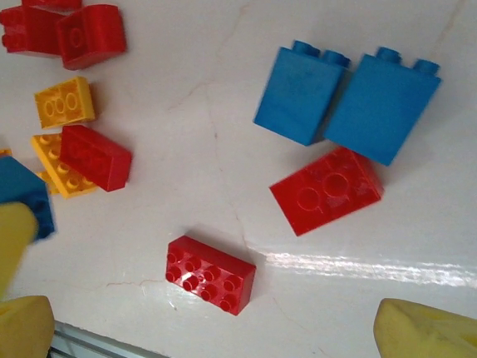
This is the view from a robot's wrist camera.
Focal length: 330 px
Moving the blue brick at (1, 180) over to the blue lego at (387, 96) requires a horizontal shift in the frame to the right.
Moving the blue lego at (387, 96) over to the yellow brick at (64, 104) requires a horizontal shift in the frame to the left.
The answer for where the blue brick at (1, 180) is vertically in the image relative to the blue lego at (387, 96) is down.
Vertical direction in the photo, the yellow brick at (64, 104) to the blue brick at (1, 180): down.
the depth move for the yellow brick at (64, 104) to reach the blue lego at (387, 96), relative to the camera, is closer
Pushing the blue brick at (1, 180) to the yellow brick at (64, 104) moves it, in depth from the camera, farther
